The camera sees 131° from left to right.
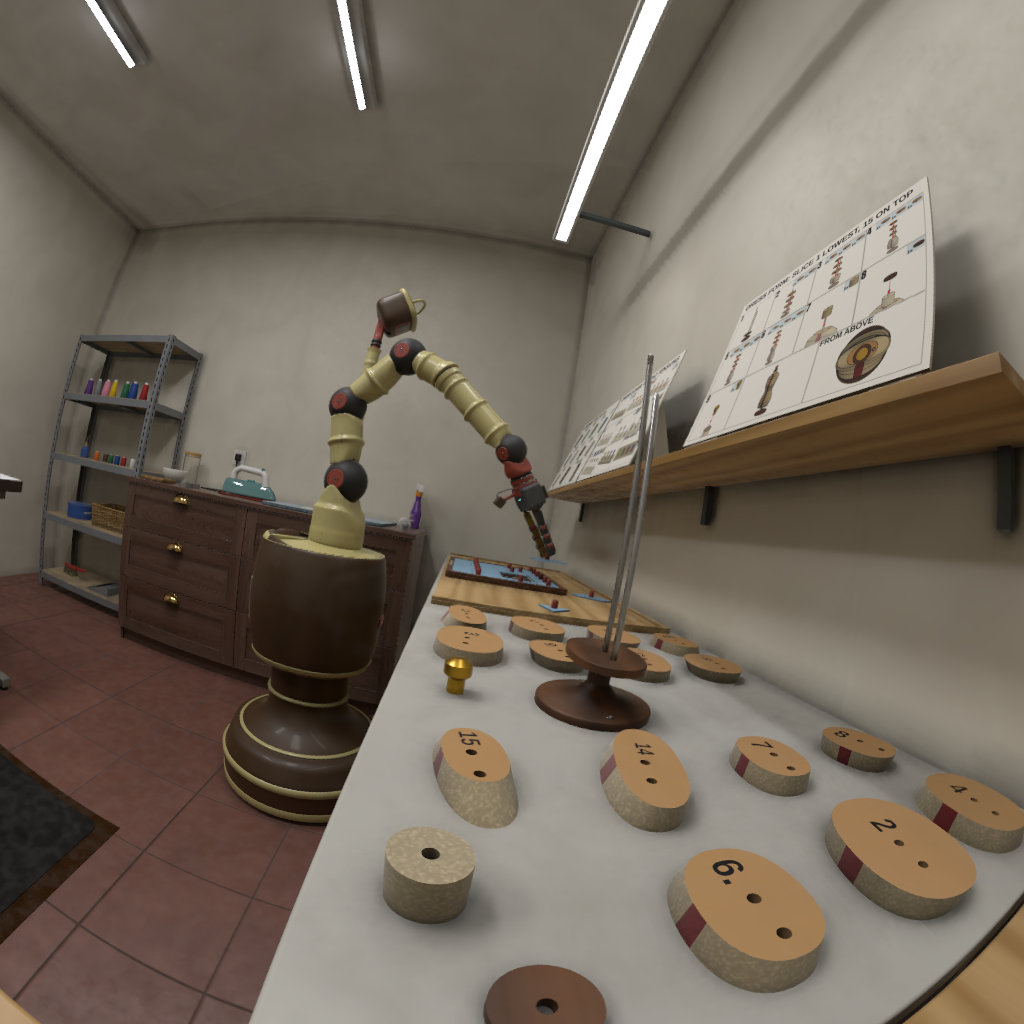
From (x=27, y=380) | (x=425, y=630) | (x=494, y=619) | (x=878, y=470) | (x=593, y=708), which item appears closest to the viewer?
(x=593, y=708)

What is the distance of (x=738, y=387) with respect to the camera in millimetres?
530

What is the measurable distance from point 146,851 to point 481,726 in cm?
107.9

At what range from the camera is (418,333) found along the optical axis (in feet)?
7.518

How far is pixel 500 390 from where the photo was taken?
2.334m

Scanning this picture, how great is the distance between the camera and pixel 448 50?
3.318 feet

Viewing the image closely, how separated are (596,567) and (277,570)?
97.3 centimetres

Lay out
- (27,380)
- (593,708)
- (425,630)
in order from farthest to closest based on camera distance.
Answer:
(27,380) > (425,630) > (593,708)

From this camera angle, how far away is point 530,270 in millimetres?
2364

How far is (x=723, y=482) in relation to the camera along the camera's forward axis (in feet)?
2.380

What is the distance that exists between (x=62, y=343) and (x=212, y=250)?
1.244 m

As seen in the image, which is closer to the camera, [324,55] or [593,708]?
[593,708]

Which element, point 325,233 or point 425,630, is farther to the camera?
point 325,233

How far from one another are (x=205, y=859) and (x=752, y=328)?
1552 millimetres

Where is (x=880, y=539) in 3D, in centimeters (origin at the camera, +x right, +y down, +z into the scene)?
(41.6, 3.1, 38.3)

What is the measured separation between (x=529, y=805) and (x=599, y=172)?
229.1 centimetres

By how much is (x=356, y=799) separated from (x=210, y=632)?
1966 mm

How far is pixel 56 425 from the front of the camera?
5.515 ft

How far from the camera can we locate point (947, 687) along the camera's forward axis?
0.250m

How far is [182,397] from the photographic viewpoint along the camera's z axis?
213.1cm

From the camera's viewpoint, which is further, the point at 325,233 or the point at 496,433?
the point at 325,233

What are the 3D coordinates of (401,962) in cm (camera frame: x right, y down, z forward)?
(-3.8, 15.4, 9.4)

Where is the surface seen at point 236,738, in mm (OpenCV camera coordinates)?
(-783, 644, 987)
